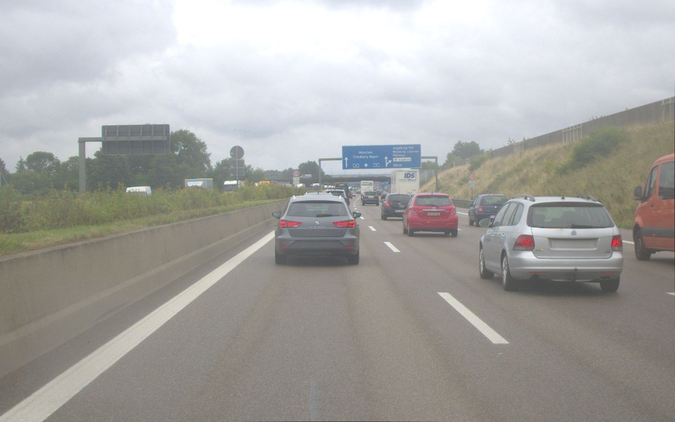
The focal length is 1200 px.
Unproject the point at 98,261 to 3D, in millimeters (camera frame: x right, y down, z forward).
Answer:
(-2686, 612, 13676)

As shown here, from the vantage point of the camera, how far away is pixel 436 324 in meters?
13.6

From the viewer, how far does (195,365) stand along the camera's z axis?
414 inches

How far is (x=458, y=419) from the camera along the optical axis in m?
8.03

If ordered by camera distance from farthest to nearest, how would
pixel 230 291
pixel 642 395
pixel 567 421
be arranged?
1. pixel 230 291
2. pixel 642 395
3. pixel 567 421

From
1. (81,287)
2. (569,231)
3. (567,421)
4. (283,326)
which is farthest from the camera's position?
(569,231)

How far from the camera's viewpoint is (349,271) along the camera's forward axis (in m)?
22.7

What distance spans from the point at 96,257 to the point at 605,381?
6.19m

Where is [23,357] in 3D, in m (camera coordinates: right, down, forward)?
(-2.56, 1.23, 9.88)

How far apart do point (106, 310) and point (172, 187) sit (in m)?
25.6

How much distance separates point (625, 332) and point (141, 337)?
522 cm

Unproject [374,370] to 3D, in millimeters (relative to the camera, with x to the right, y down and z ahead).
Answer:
(336, 1391, 10291)

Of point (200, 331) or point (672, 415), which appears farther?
point (200, 331)

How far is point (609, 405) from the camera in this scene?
8663 mm

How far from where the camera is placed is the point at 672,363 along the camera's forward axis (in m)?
10.8

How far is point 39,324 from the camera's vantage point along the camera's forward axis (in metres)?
10.8

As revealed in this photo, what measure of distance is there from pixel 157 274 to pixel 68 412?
9.16 m

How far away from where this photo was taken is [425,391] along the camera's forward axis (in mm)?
9221

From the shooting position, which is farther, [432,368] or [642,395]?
[432,368]

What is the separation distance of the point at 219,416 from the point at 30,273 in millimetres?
3338

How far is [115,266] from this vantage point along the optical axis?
47.7 feet

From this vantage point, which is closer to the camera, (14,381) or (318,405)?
(318,405)

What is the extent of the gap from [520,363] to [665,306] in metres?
6.26
